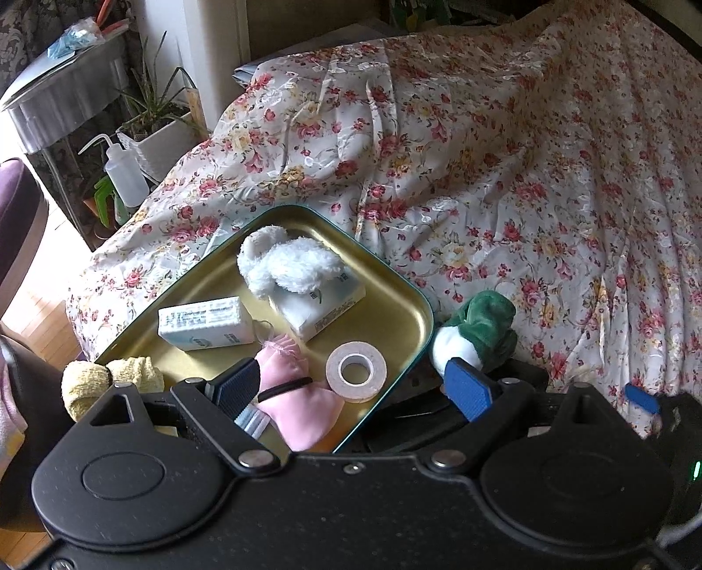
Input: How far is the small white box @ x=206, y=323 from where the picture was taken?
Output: Along the camera's viewing axis, the small white box @ x=206, y=323 is 23.3 centimetres out.
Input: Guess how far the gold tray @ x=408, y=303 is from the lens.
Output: The estimated depth of the gold tray @ x=408, y=303 from the camera is 29.3 centimetres.
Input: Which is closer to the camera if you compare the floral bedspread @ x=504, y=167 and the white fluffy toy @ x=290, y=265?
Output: Between the floral bedspread @ x=504, y=167 and the white fluffy toy @ x=290, y=265, the one closer to the camera is the white fluffy toy.
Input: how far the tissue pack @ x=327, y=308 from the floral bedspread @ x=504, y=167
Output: The segment joining the tissue pack @ x=327, y=308 and the floral bedspread @ x=504, y=167 has a length of 29.4 centimetres.
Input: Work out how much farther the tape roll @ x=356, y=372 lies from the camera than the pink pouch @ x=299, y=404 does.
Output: The tape roll @ x=356, y=372 is farther from the camera than the pink pouch @ x=299, y=404 by 4.1 centimetres.
